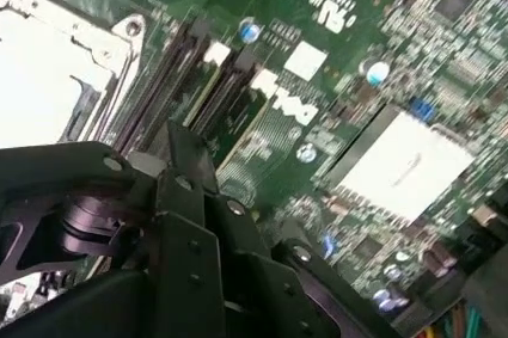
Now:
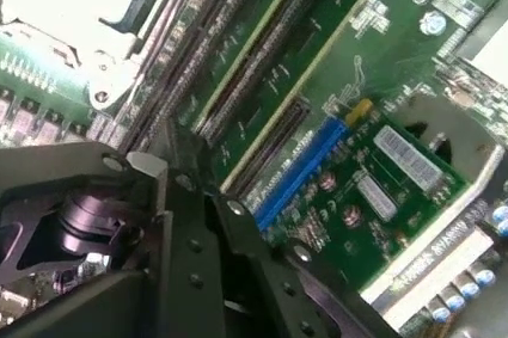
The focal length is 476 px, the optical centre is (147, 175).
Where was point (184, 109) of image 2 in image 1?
hidden
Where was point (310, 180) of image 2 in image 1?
hidden
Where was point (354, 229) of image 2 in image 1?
hidden
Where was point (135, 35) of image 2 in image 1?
hidden
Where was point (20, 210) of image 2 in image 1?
on the gripper
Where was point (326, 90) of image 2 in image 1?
hidden
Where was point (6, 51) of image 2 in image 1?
out of view
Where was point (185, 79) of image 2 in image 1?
hidden
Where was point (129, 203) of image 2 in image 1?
on the gripper
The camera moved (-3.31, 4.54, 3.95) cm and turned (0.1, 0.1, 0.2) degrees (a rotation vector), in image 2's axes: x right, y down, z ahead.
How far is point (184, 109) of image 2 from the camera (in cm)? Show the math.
Same point in image 1: hidden, so can't triangulate
Estimated depth ≈ 18.5 cm
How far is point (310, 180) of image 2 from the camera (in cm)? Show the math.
Same point in image 1: hidden, so can't triangulate
Estimated depth ≈ 18.7 cm
